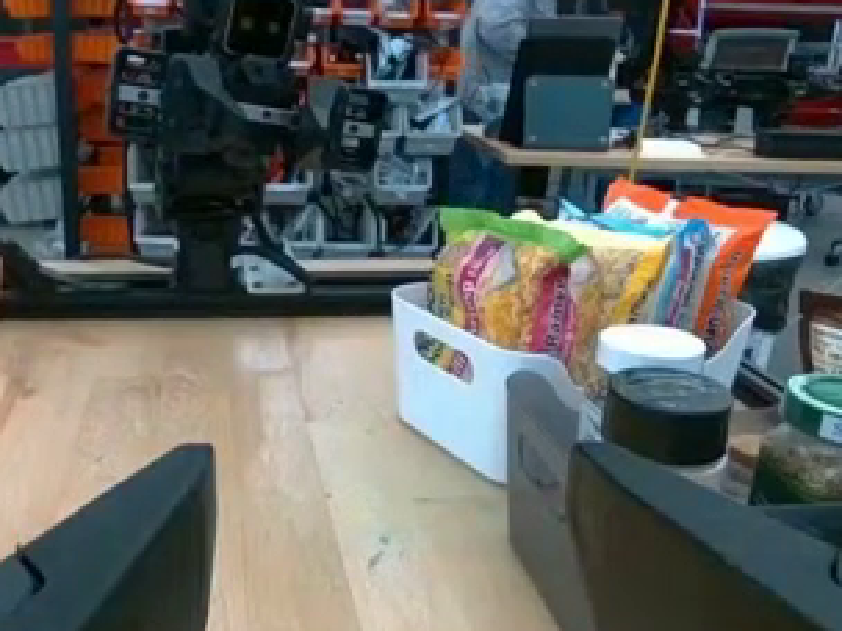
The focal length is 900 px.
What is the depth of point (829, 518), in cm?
33.3
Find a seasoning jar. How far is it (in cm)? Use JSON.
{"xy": [832, 452], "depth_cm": 33.4}
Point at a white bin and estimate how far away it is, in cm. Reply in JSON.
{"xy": [455, 410], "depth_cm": 51.4}
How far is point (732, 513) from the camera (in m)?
0.08
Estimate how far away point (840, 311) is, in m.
0.44
